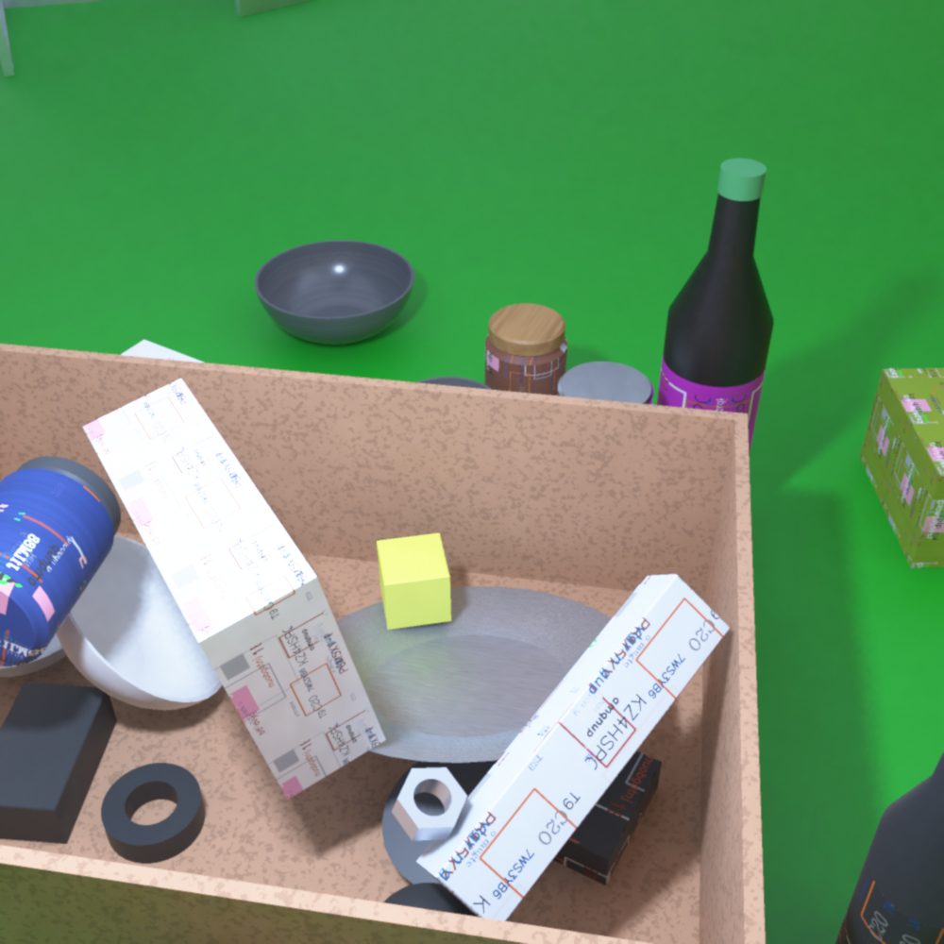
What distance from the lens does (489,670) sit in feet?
2.549

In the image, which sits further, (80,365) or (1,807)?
(80,365)

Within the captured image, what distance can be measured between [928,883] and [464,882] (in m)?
0.220

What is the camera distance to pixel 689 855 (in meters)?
0.713

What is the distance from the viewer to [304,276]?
122.4cm

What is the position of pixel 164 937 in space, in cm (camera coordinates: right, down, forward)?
(-14.1, 21.3, 53.8)

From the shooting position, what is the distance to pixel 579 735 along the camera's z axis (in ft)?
2.016

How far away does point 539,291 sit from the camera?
4.110 ft

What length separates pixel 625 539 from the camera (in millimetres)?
862

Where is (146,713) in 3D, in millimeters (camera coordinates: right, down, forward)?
(-221, 164, 799)

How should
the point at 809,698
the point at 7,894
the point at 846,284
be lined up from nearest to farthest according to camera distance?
the point at 7,894 → the point at 809,698 → the point at 846,284

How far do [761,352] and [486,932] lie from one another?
48.8cm

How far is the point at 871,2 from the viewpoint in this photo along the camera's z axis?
2031 mm

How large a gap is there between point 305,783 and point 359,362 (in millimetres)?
565

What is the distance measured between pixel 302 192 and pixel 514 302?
0.366 meters

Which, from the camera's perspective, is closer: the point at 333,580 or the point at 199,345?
the point at 333,580

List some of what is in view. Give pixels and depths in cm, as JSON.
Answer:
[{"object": "jar", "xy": [48, 548], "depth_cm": 66.3}]

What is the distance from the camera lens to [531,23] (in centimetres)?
194.2
